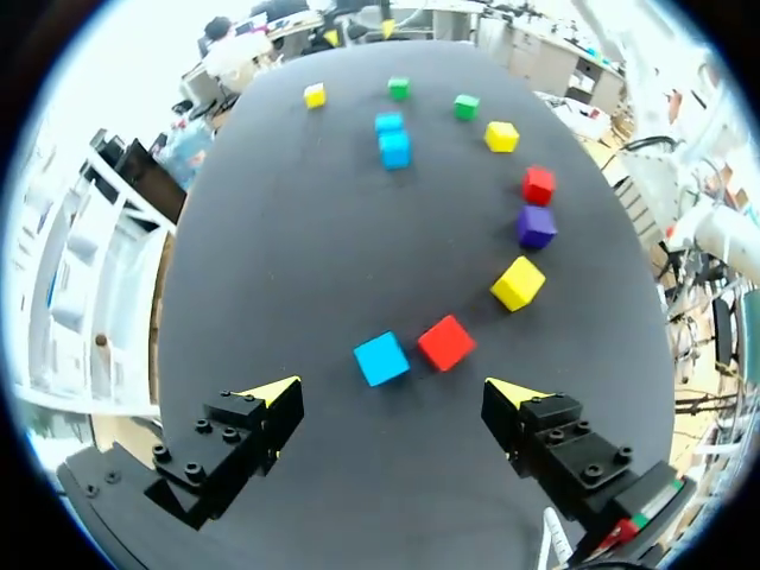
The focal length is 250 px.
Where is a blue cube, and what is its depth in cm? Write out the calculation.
Position in the image: (382, 359)
Endpoints: (360, 370), (401, 349)
Size in the image = √((401 - 360)² + (370 - 349)²) = 46 px
Actual size ≈ 3.3 cm
Distance from the camera = focal length · actual size / size in the image = 250 · 3.3 / 46 = 17.9 cm
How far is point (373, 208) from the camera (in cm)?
24.9
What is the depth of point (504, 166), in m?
0.265
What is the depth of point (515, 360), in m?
0.192
